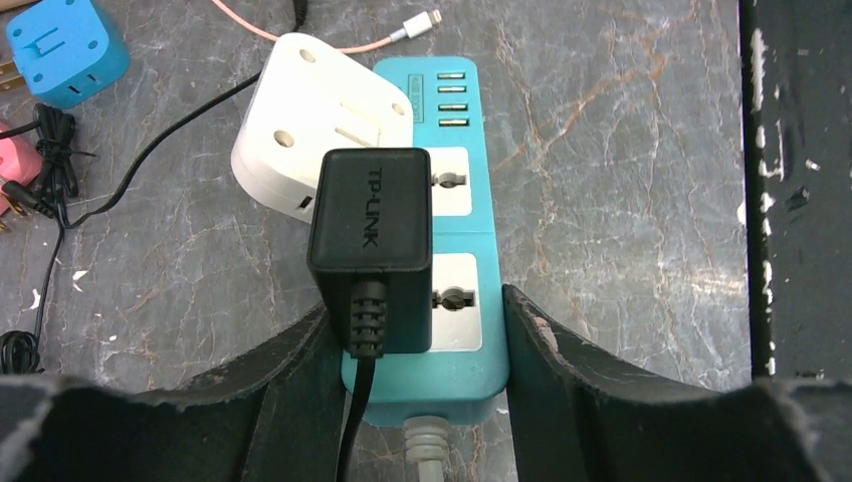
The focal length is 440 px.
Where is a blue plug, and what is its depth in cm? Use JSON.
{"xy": [72, 55], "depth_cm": 24.8}
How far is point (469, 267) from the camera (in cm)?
14.1
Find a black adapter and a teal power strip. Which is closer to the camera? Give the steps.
Black adapter: at (371, 228), depth ≈ 9.1 cm
Teal power strip: at (445, 382), depth ≈ 12.3 cm
Depths: 9.1 < 12.3
Closer: black adapter
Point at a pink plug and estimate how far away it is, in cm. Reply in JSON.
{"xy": [22, 175], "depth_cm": 23.8}
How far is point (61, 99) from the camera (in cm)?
25.3
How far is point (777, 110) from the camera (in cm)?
21.1
